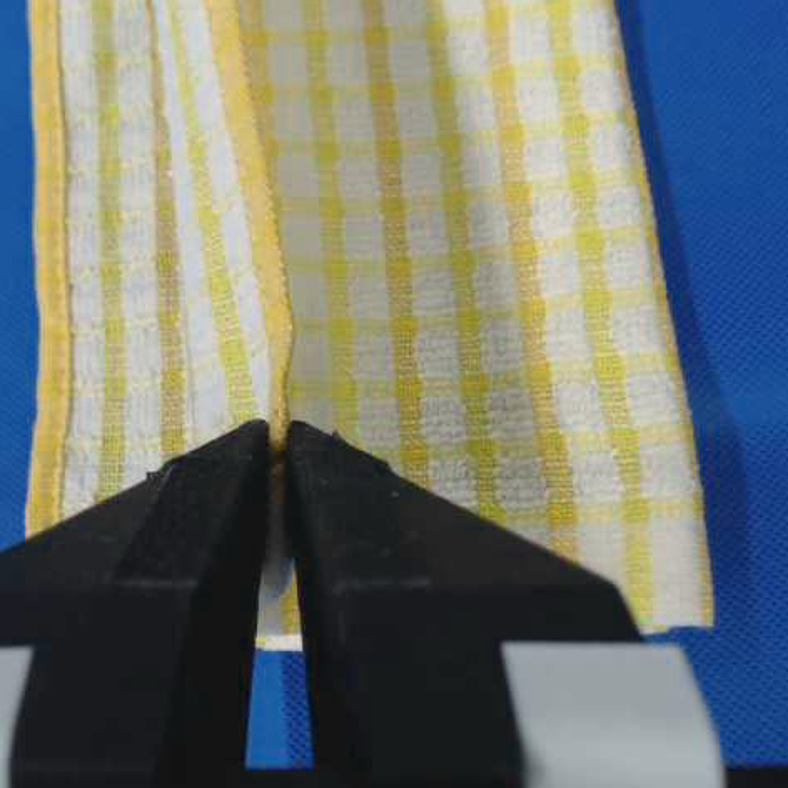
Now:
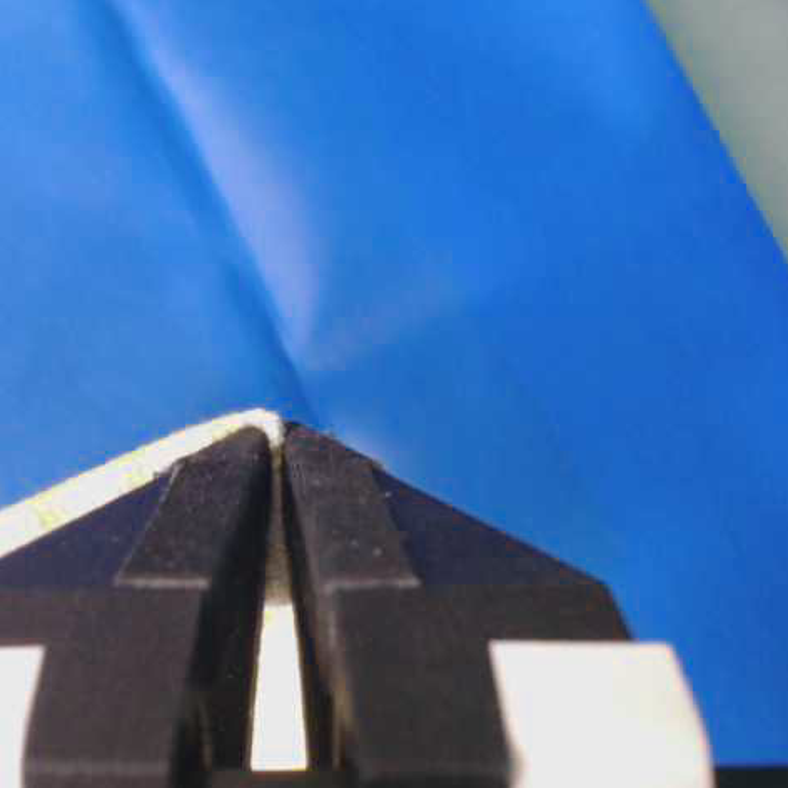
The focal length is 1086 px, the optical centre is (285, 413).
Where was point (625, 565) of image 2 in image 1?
out of view
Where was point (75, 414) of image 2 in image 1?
out of view
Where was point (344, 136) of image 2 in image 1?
out of view
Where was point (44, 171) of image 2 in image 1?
out of view
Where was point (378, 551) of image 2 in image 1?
on the gripper
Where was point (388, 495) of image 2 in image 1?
on the gripper
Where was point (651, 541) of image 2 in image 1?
out of view
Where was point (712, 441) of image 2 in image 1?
out of view
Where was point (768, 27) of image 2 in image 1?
out of view
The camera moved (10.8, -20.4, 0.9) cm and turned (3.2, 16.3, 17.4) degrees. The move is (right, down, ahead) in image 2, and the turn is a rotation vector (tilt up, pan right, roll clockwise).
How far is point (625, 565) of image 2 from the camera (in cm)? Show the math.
Same point in image 1: out of view, so can't triangulate
Depth by eye ≈ 25.0 cm
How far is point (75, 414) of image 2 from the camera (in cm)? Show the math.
Same point in image 1: out of view, so can't triangulate
Depth by eye ≈ 26.3 cm
